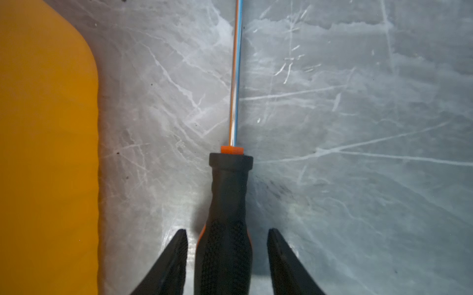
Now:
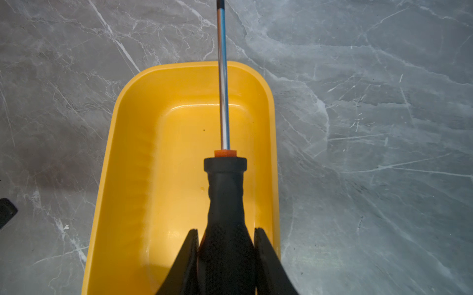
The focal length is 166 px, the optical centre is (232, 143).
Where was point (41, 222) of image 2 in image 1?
out of view
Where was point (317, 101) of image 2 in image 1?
[218, 22]
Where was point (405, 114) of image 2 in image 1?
[380, 45]
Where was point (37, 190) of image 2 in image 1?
out of view
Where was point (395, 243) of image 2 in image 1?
[325, 281]
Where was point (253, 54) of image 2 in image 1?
out of view
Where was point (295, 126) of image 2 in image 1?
[174, 75]
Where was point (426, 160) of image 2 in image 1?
[403, 136]
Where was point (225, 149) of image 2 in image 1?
moved
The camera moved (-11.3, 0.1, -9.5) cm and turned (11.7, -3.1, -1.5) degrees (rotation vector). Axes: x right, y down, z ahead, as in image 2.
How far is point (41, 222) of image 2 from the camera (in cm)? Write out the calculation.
In image 1: out of view, so can't triangulate
Depth by eye ≈ 22.9 cm
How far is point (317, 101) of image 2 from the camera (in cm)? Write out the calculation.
In image 1: (218, 22)
Lens distortion: small, but non-square pixels can throw off triangulation
Depth by eye ≈ 21.8 cm
